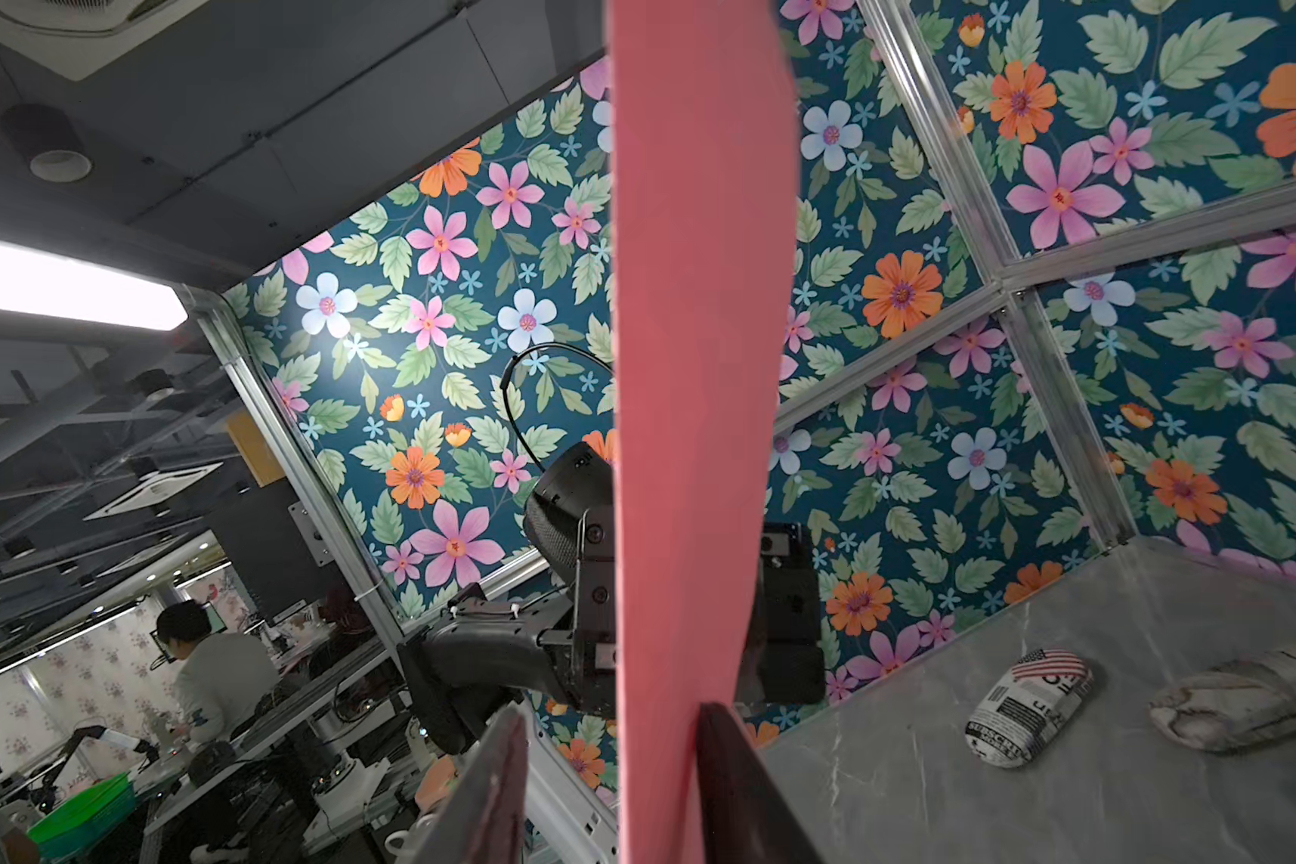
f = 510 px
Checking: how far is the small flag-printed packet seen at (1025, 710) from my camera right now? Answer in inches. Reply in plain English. 21.9 in.
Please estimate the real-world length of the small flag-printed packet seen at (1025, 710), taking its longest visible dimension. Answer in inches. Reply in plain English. 6.6 in, roughly.
